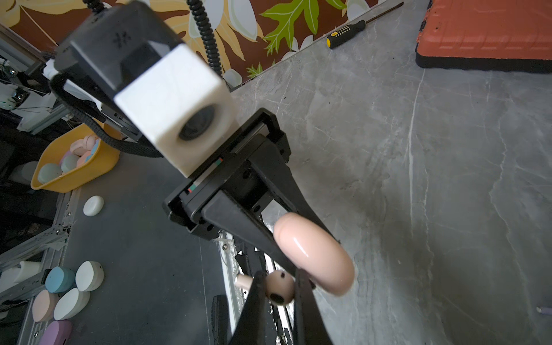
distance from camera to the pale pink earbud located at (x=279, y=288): 8.9 centimetres
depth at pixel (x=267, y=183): 13.2 centimetres
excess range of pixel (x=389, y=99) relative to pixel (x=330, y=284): 26.3 centimetres
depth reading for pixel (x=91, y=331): 36.7 centimetres
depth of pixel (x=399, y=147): 32.1 centimetres
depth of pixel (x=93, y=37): 6.3 centimetres
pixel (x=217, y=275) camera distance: 33.2 centimetres
